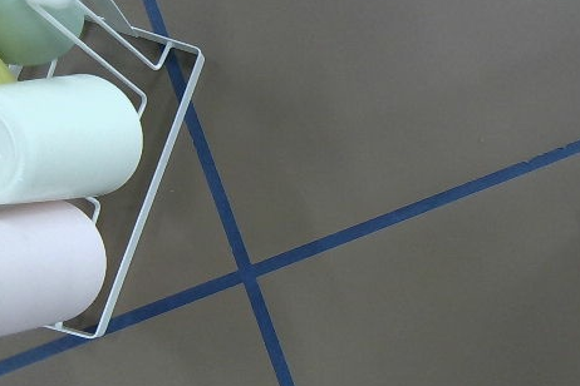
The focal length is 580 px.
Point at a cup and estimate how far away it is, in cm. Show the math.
Position in the image: (40, 253)
Edges: (31, 204), (43, 325)
Span in the image = √((43 − 31)² + (325 − 204)²) = 122 px
Actual span ≈ 6.6 cm
Distance from the camera = focal length × actual span / span in the image = 580 × 6.6 / 122 = 31.4 cm
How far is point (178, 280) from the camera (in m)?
0.432
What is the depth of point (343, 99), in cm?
46.3
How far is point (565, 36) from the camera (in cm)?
48.5
